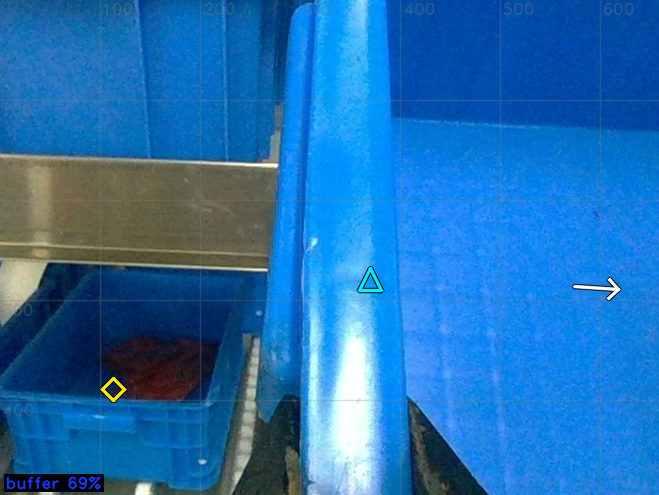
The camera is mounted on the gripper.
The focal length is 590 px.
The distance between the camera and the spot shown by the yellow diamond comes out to 0.96 m.
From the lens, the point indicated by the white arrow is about 0.28 m away.
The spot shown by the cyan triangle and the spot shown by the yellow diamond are 0.97 m apart.
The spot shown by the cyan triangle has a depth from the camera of 0.09 m.
